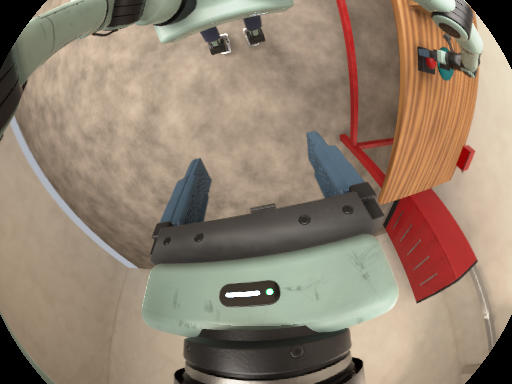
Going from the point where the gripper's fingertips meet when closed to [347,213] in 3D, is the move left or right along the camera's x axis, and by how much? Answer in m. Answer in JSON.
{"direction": "right", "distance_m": 0.035}

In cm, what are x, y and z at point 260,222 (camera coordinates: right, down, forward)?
(0.2, 1.2, 6.6)

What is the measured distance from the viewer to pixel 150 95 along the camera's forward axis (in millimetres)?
1073

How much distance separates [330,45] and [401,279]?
3.527 m

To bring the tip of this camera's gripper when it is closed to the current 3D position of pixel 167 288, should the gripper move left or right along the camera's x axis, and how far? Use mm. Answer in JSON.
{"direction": "left", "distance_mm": 32}

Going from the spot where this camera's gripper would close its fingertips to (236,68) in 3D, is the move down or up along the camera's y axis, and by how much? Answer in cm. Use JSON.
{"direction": "up", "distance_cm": 87.2}

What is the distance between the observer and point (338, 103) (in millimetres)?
1200

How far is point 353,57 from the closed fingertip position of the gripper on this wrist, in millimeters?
1229

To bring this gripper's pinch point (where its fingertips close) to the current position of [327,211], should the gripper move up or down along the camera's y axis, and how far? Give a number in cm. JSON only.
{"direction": "down", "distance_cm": 3.9}

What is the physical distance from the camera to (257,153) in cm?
152.5

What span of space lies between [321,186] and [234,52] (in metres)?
1.301

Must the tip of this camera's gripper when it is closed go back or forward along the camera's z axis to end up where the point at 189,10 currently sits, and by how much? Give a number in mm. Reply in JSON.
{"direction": "forward", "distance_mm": 75}

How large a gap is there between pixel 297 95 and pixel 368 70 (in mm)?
711

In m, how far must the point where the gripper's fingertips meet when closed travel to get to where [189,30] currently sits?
0.453

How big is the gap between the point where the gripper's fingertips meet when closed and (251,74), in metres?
1.234

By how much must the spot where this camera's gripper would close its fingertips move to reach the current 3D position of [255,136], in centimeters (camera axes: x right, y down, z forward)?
(-0.4, -44.4, 126.1)

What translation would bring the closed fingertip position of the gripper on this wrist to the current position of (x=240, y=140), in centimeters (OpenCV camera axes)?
(-13.3, -41.4, 128.1)

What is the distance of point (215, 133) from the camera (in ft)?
4.503

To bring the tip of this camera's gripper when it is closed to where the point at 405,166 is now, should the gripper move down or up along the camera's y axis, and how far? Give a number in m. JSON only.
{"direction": "up", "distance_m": 0.109}

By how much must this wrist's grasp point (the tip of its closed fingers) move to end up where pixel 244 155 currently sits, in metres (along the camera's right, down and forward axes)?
(-0.104, -0.302, 1.384)
